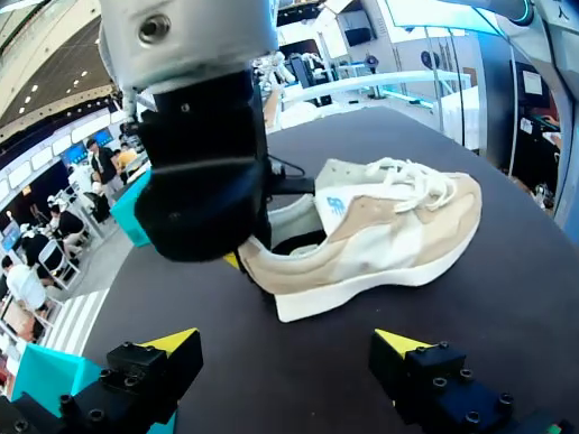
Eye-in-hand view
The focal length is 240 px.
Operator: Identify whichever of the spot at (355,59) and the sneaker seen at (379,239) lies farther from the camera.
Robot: spot at (355,59)
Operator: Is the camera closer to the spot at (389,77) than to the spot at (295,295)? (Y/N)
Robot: N
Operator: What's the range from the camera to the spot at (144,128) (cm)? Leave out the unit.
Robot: 10.7
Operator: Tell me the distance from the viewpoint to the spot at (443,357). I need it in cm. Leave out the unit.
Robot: 5.9
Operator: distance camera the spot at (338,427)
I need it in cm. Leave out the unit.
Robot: 15.1
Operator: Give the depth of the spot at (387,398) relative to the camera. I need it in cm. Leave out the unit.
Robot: 16.0
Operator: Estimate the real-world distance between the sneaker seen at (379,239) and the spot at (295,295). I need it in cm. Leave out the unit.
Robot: 9.9
